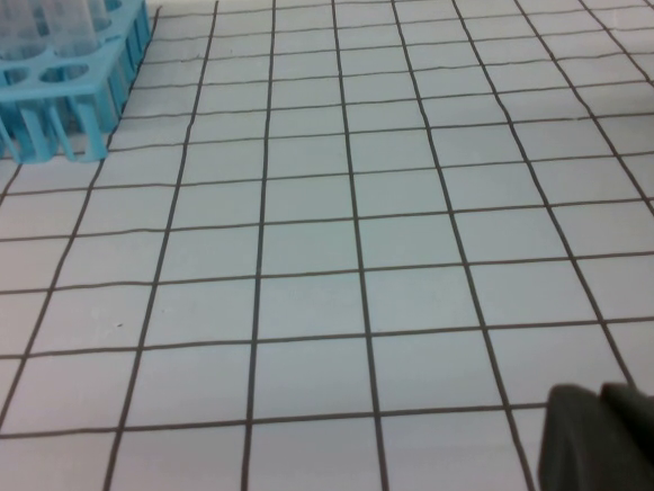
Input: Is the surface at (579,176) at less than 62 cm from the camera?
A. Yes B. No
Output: A.
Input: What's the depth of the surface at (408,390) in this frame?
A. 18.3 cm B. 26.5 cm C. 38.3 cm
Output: B.
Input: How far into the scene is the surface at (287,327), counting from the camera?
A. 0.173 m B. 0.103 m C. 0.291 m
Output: C.
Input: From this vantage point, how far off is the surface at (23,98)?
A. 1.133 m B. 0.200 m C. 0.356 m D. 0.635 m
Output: C.
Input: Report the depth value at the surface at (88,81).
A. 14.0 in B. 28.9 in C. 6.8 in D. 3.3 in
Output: A.
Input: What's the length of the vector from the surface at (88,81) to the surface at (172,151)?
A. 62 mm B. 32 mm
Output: A.
